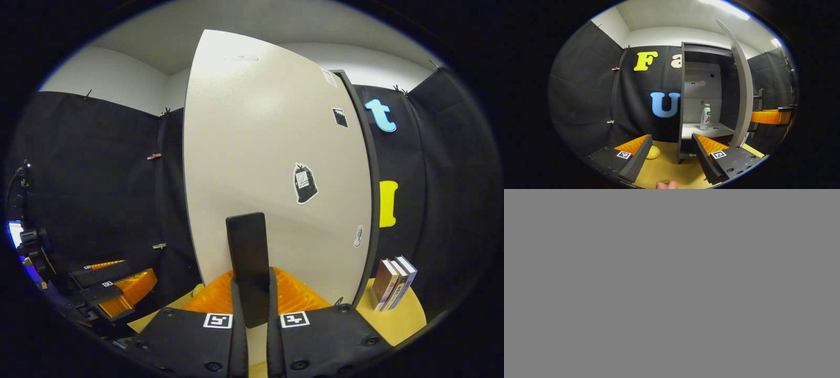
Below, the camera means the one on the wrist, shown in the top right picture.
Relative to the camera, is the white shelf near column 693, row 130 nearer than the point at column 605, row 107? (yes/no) yes
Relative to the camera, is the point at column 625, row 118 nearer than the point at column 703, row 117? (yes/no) no
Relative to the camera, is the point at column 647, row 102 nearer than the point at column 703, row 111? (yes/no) no
